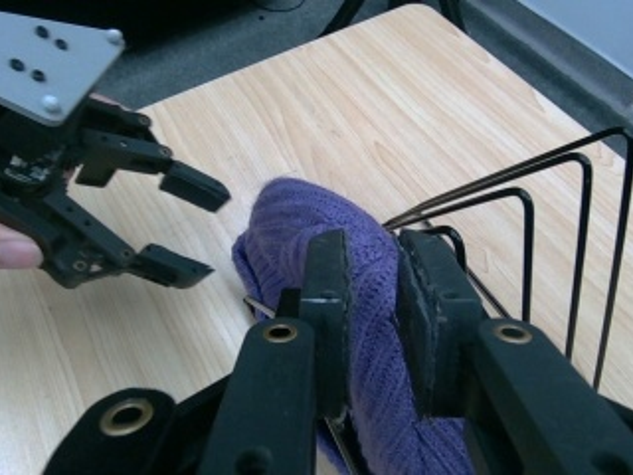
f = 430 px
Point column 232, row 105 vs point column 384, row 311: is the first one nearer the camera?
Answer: nope
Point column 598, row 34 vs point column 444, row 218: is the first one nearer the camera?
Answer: nope
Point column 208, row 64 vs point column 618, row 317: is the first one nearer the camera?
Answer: nope
